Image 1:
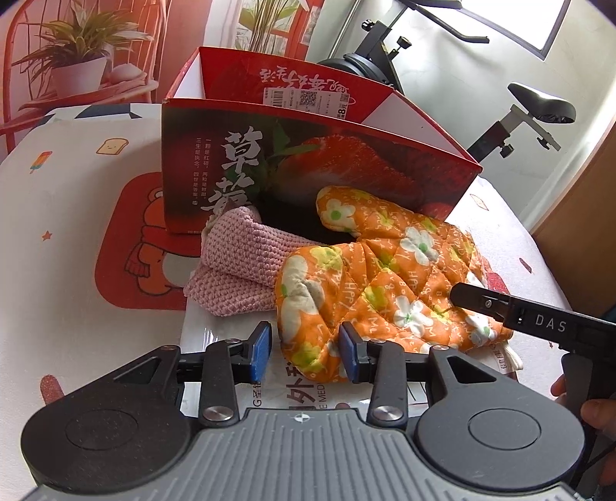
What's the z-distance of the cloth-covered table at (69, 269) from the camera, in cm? 19.0 cm.
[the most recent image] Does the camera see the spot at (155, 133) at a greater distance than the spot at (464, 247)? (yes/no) Yes.
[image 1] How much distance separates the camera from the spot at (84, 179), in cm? 25.5 cm.
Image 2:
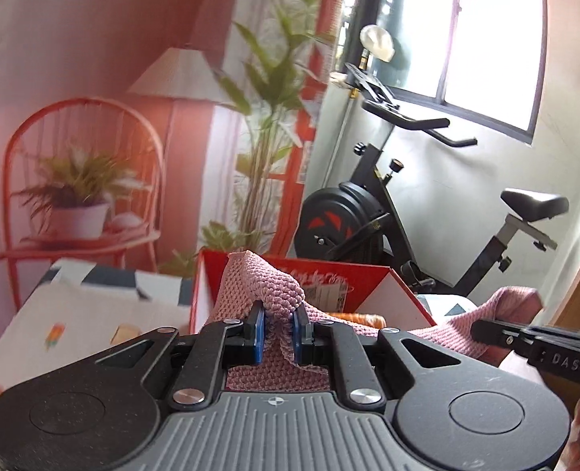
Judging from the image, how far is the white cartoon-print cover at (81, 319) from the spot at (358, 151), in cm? 107.9 cm.
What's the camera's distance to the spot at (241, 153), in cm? 80.2 cm.
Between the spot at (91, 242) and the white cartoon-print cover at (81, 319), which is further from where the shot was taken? The spot at (91, 242).
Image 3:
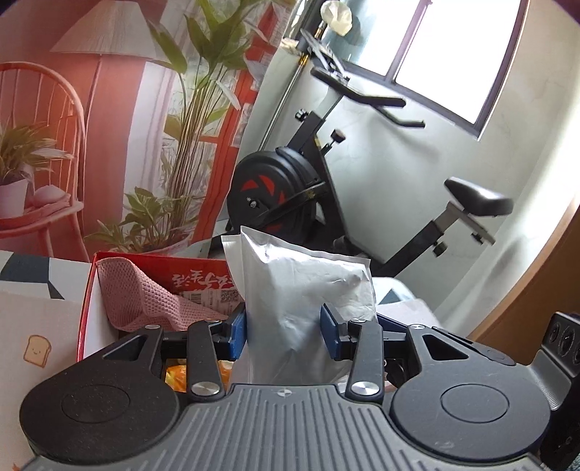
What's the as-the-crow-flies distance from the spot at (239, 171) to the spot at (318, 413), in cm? 121.4 cm.
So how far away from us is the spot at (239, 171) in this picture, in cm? 118.7 cm.
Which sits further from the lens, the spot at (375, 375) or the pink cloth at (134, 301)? The pink cloth at (134, 301).
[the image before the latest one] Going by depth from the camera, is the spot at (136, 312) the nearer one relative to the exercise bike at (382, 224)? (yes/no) Yes.
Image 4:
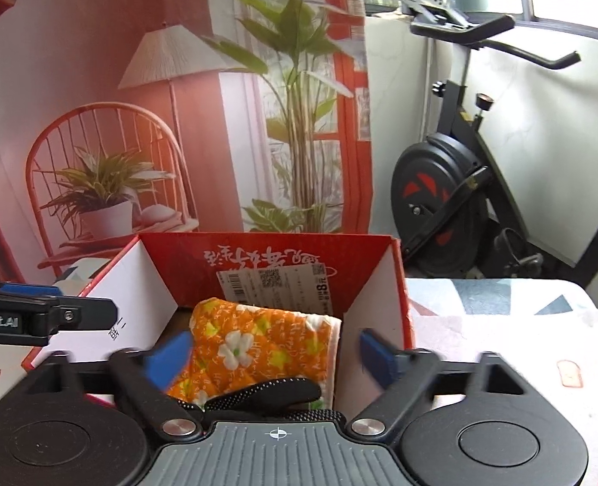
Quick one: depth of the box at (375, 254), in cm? 32.6 cm.
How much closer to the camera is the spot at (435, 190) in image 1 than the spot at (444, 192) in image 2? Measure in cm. 89.5 cm.
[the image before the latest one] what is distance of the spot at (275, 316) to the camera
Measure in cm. 14.2 cm.
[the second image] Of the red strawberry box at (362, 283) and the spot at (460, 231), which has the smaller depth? The red strawberry box at (362, 283).
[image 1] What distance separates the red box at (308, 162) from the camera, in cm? 21.6 cm.
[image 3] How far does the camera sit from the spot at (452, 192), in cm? 71.5 cm.
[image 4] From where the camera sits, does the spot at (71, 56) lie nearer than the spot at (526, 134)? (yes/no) Yes.
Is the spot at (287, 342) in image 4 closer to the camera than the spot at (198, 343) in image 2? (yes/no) No.
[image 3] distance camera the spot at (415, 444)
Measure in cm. 3.9 cm.
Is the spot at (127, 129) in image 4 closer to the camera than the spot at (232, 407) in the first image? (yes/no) No.
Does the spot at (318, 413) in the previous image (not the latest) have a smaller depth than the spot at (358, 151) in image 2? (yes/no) Yes.
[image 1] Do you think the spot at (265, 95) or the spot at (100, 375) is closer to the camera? The spot at (100, 375).
